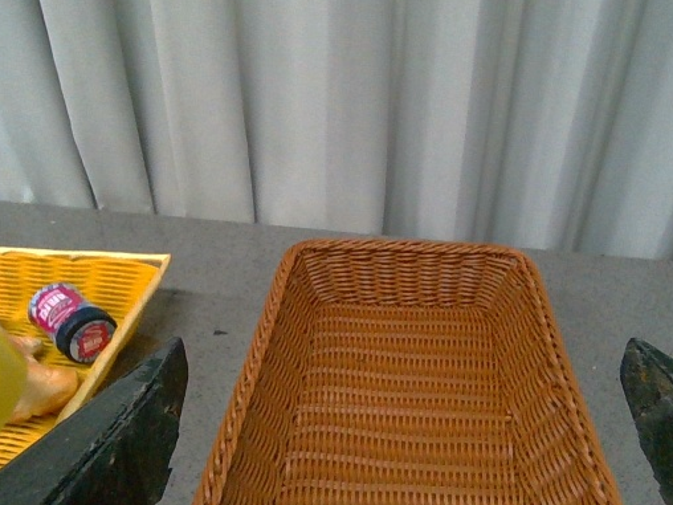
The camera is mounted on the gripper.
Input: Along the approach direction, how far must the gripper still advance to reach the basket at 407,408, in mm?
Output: about 219 millimetres
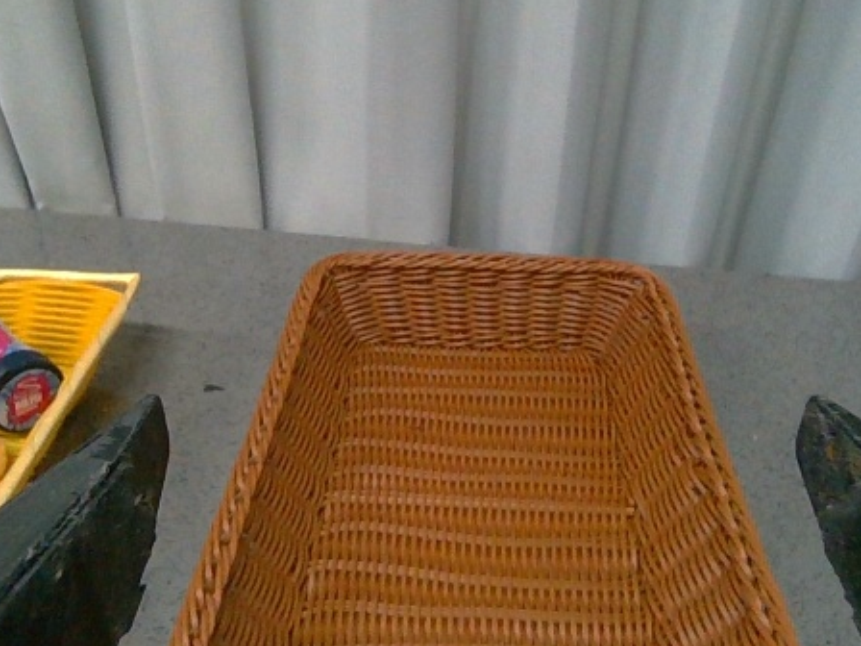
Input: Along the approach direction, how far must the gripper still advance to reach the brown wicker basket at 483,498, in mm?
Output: about 220 millimetres
